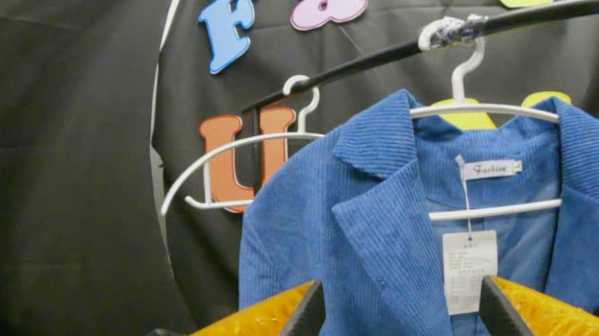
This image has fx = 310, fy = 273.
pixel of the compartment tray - No compartment tray in this image.
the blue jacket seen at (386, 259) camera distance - 0.18 meters.
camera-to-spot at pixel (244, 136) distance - 0.78 meters.
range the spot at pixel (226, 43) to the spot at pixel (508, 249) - 0.86 meters.
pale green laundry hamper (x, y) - Not in view.
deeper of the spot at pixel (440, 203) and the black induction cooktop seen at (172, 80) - Black induction cooktop not visible.
